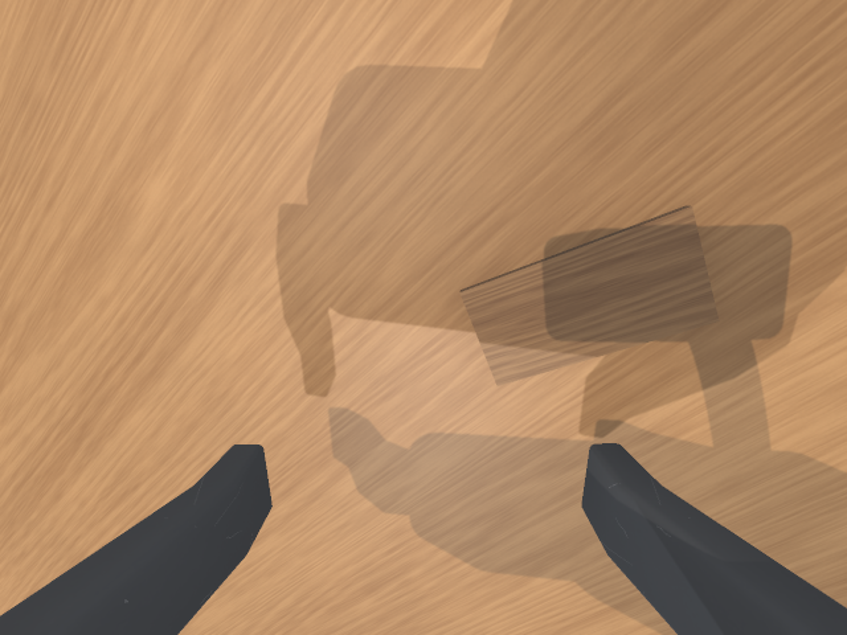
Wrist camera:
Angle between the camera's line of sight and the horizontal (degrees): 70°
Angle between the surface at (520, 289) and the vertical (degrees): 90°
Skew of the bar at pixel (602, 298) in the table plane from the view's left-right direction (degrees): 23°
